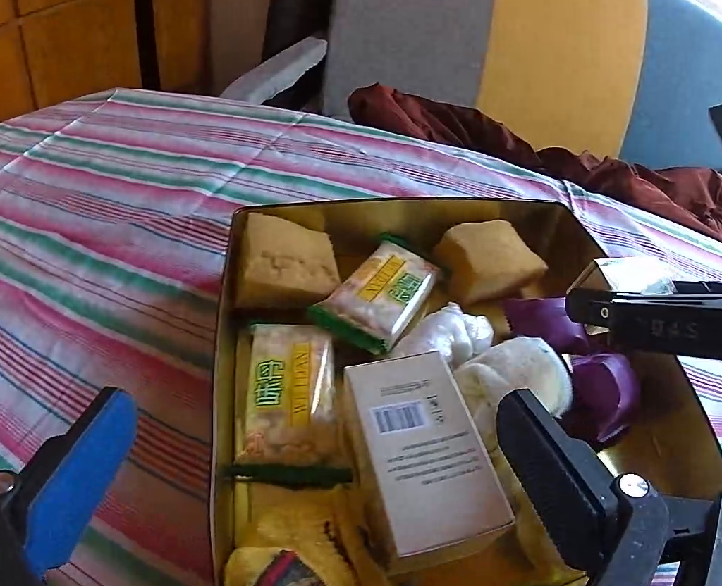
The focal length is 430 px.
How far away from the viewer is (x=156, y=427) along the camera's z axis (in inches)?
8.80

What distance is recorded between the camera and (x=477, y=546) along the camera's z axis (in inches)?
6.45

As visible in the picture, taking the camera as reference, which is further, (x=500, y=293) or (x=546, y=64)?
(x=546, y=64)

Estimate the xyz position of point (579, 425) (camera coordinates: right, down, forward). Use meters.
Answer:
(0.139, 0.085, 0.240)

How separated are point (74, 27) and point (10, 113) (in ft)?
0.817

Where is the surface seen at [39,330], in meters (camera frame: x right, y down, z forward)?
(-0.234, 0.033, 0.253)

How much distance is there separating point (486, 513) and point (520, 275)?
0.195 meters

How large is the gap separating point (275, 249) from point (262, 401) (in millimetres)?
108

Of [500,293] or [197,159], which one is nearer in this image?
[500,293]

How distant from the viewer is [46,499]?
6.1 centimetres

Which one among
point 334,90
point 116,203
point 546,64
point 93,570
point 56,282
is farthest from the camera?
point 334,90

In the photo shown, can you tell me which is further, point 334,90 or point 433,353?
point 334,90

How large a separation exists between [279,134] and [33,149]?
0.348 metres

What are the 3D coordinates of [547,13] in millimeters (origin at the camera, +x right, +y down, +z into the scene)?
(443, -613, 761)

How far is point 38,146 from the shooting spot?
44.5 cm

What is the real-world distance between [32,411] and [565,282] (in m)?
0.412

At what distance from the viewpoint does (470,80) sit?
88.9 cm

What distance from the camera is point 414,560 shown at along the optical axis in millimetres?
149

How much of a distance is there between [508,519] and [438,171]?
14.98 inches

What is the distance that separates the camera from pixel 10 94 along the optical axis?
0.559 metres

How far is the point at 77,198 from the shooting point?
370mm

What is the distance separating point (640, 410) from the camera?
257 millimetres

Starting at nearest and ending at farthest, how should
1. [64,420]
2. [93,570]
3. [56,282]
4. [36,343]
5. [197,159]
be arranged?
[93,570]
[64,420]
[36,343]
[56,282]
[197,159]
